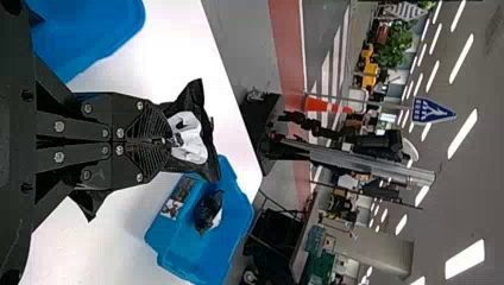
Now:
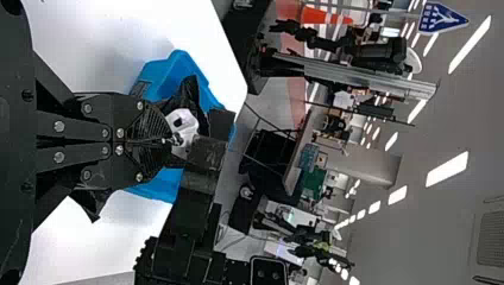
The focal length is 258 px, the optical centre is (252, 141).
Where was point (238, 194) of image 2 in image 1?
[241, 278]
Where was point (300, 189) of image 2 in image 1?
[307, 276]
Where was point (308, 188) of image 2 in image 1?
[316, 274]
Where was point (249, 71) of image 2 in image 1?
[259, 154]
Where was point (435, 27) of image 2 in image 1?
[427, 119]
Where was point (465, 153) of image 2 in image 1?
[480, 242]
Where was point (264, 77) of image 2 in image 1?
[272, 160]
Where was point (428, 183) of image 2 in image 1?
[447, 275]
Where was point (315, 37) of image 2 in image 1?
[319, 127]
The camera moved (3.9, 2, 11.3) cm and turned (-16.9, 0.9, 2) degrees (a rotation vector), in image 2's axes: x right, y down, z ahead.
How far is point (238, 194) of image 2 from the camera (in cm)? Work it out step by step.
In image 1: (241, 278)
Lens distortion: small
With the camera's turn undone = (241, 278) rotated by (16.9, -0.9, -2) degrees = (241, 192)
Parallax in x = 241 - 238 = 3 px, too small to triangulate
Estimated depth: about 351.1 cm
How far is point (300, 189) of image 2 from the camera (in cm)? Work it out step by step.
In image 1: (307, 276)
Lens distortion: small
With the camera's turn undone = (307, 276) rotated by (16.9, -0.9, -2) degrees = (301, 188)
Parallax in x = 301 - 300 = 1 px, too small to triangulate
Estimated depth: about 340.7 cm
